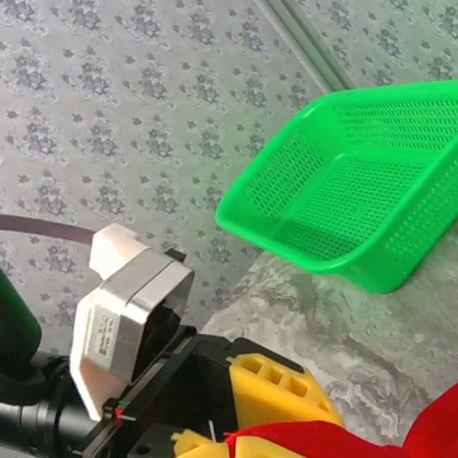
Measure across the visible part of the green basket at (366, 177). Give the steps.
Real size ≈ 26.2 cm
Edges: (294, 262), (444, 81)
Apparent size = sqrt((444 - 294)^2 + (262 - 81)^2) = 235 px
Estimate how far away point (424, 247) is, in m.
0.524
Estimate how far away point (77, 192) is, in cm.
72.5
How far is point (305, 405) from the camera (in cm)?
22.9
